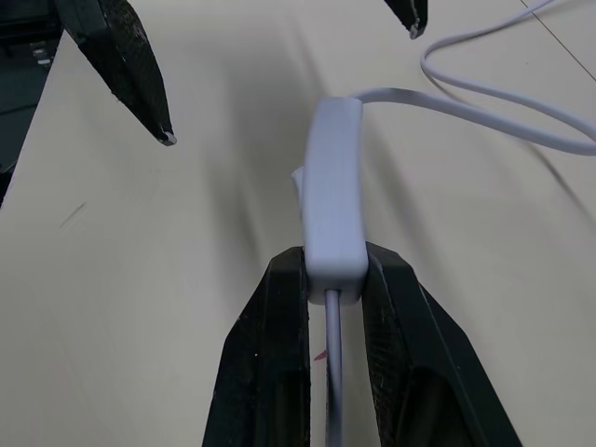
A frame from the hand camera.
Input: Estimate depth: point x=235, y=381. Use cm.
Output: Roughly 6.0 cm.
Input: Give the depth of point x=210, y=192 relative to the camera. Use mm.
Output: Roughly 201 mm.
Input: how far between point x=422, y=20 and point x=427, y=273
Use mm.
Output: Roughly 118 mm.
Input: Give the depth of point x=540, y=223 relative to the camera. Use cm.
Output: Roughly 19.6 cm.
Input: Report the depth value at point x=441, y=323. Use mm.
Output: Roughly 66 mm.
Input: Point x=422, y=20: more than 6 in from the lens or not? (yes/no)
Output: No.
